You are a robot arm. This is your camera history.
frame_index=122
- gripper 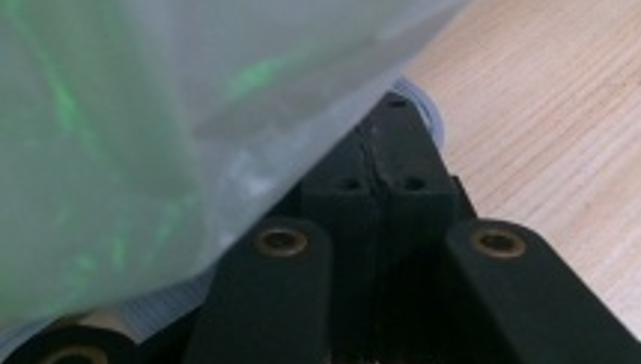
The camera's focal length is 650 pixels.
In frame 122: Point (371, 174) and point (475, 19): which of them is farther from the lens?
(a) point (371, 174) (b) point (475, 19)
(b)
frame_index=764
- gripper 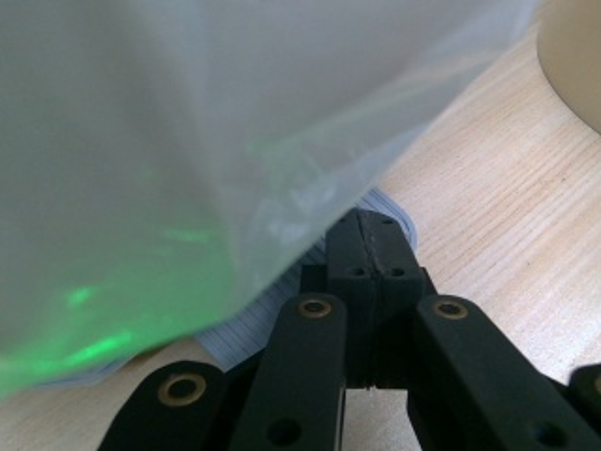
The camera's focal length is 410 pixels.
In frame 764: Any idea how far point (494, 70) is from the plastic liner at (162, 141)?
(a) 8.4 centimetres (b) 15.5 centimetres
(b)
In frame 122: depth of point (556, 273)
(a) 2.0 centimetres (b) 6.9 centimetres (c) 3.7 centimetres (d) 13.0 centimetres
(b)
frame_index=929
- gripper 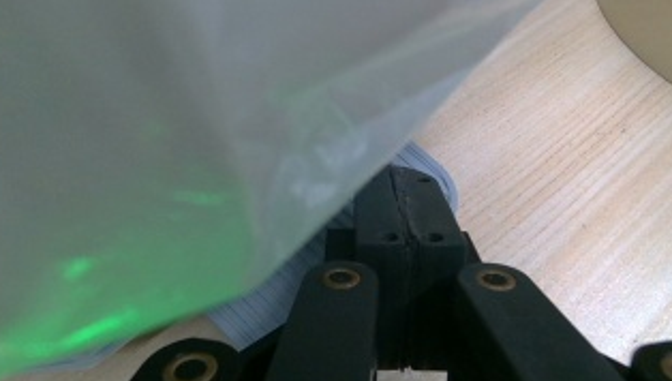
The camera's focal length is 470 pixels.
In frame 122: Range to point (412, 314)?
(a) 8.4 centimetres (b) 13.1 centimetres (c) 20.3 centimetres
(a)
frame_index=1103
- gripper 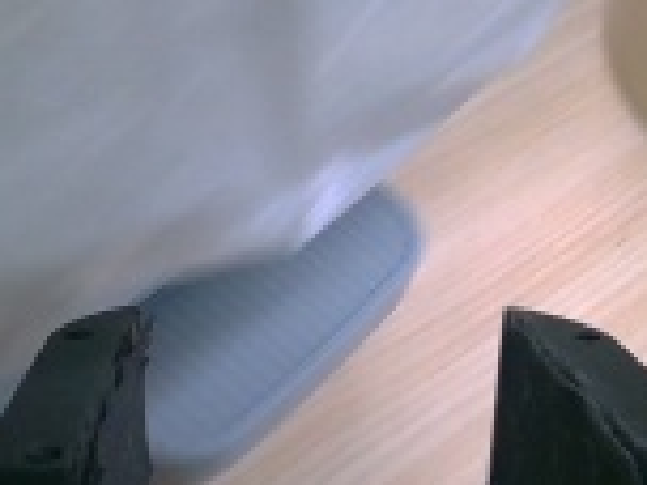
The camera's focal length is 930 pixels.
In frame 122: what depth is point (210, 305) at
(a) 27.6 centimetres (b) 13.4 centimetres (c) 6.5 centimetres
(c)
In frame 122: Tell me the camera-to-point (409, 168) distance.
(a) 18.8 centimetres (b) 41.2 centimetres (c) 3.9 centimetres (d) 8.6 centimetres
(d)
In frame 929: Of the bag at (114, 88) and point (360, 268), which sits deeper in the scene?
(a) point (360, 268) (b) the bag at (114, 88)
(b)
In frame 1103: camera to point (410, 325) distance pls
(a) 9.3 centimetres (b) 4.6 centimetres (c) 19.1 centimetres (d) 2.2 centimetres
(c)
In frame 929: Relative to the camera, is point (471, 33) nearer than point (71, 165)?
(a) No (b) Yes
(a)
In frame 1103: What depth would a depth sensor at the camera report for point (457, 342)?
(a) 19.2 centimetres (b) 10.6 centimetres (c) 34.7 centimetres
(a)
